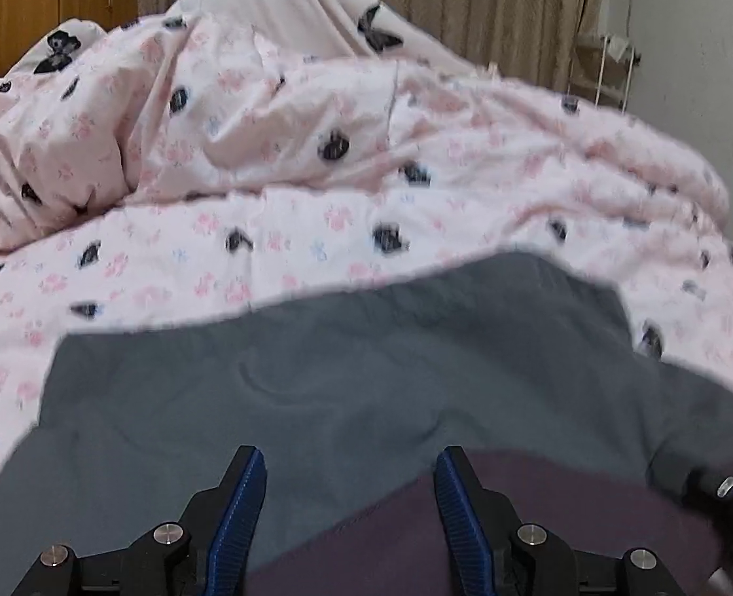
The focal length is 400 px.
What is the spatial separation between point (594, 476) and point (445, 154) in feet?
1.124

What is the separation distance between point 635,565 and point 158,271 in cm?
33.9

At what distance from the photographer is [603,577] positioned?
6.0 cm

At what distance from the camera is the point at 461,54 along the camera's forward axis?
66.92 inches

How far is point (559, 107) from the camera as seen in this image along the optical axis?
469mm

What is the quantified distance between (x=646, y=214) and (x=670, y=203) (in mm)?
84

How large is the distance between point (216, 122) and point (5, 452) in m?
0.317

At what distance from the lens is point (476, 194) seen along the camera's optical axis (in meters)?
0.365

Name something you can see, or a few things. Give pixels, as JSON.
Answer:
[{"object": "grey garment", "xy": [344, 371]}]

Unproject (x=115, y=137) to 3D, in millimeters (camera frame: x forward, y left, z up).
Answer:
(336, 254, 177)

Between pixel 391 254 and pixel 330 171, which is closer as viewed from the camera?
pixel 391 254

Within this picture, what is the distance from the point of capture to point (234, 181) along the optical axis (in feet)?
1.171

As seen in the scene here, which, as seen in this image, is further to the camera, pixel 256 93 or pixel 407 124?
pixel 407 124

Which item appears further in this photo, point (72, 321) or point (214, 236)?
point (214, 236)

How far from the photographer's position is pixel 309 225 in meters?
0.332

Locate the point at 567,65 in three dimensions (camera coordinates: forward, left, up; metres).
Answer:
(1.638, -1.031, 1.232)

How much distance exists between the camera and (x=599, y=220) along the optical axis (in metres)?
0.371

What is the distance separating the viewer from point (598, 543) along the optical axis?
0.101 m
